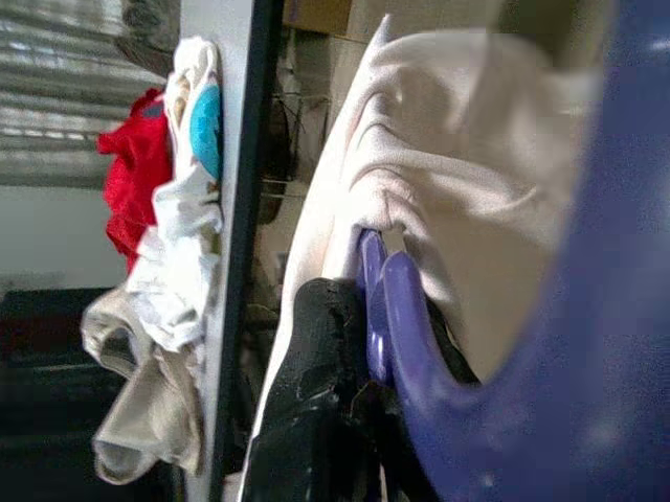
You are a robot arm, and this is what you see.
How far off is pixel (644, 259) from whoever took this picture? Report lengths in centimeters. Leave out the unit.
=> 6.2
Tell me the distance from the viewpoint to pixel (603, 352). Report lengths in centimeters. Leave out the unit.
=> 6.1
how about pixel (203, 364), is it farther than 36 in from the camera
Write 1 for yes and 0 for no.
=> 0
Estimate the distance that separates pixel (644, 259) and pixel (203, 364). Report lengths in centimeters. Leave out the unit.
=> 65.0
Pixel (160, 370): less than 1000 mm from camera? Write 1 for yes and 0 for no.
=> 1
